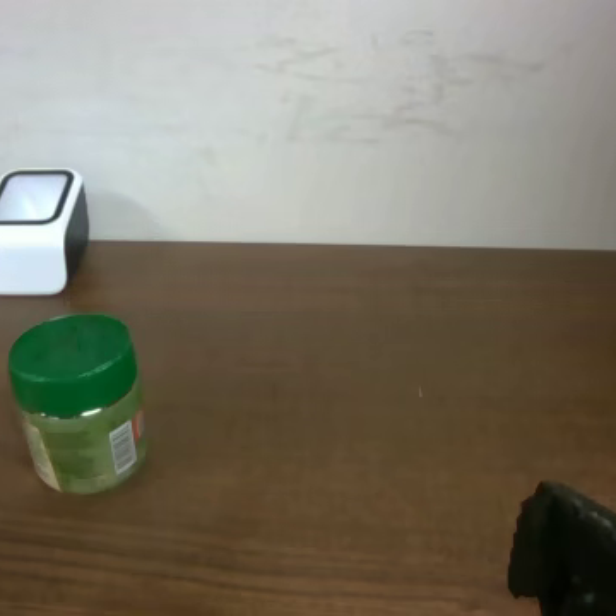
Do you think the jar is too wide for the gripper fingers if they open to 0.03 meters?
yes

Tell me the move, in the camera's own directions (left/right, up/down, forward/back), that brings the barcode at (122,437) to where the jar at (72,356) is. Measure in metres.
left by 0.023 meters / up by 0.045 meters / back by 0.014 meters

